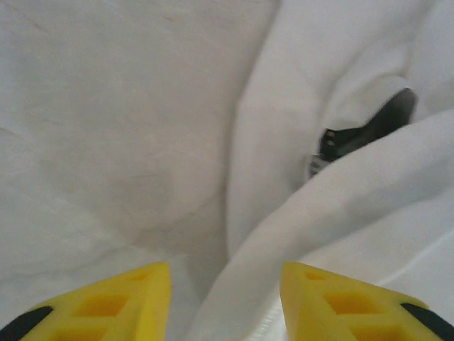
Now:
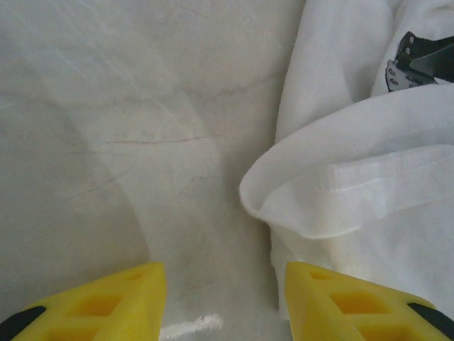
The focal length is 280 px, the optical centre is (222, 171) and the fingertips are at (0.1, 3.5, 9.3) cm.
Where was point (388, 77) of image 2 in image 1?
[311, 171]
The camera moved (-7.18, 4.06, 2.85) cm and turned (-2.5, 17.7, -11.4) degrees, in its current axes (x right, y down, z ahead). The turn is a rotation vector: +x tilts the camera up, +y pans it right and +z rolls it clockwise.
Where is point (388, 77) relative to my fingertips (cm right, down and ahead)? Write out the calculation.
In image 1: (311, 171)
Lens distortion: small
Corrected for the turn = (311, 171) rotated by (2.5, -17.7, 11.4) degrees = (222, 167)
Parallax in x = 222 - 388 = -166 px
Pixels from centre = 222 - 222 = 0 px
Depth = (focal length * move right - pixels from centre * move ahead) / parallax = (280 * (-7.18) - 0 * 2.85) / (-166) = (-2010.4 - 0) / (-166) = -2010.4 / (-166) = 12.1 cm
Right of the camera = (x - centre x) * depth / focal length = (388 - 222) * 12.1 / 280 = 7.2 cm
Down from the camera = (y - centre y) * depth / focal length = (77 - 171) * 12.1 / 280 = -4.1 cm
From the fingertips = (right, down, depth) - fingertips = (7.2, -4.1, 12.1) - (0.1, 3.5, 9.3) = (7.1, -7.6, 2.8) cm
Between the fingers? no
